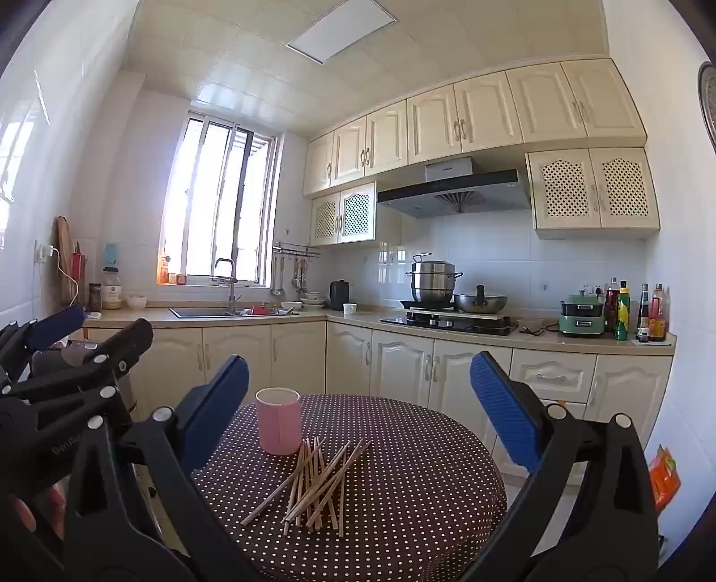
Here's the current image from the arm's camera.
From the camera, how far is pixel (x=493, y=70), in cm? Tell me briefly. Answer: The range from the camera to pixel (x=493, y=70) is 126.4cm.
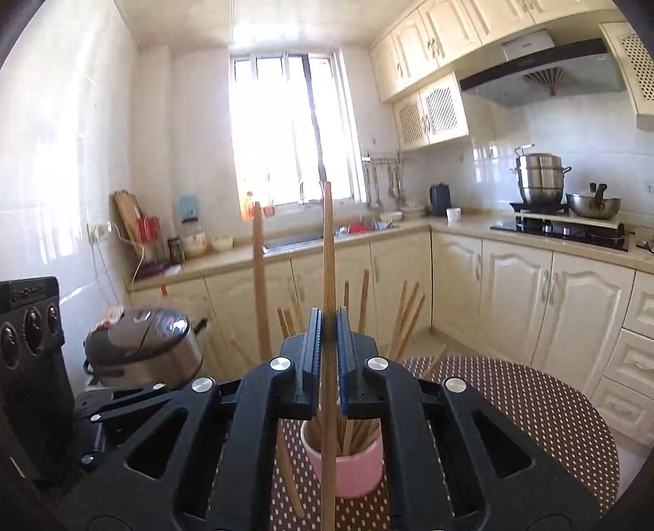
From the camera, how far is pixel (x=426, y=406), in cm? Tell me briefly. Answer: The range from the camera to pixel (x=426, y=406) is 6.5cm.
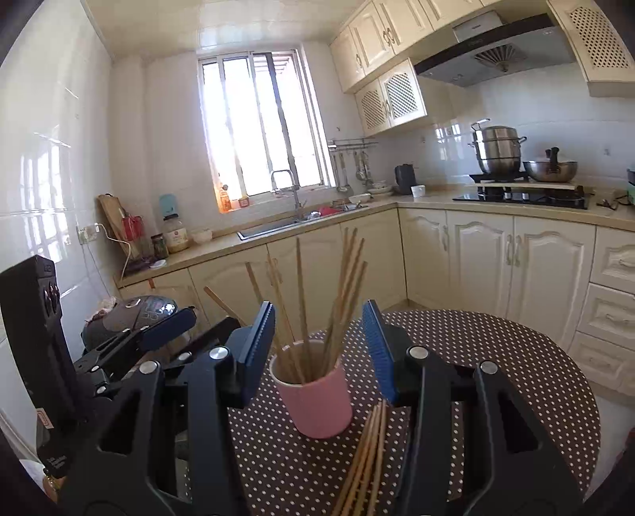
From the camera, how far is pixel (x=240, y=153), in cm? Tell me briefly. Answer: The range from the camera to pixel (x=240, y=153) is 174.5cm.
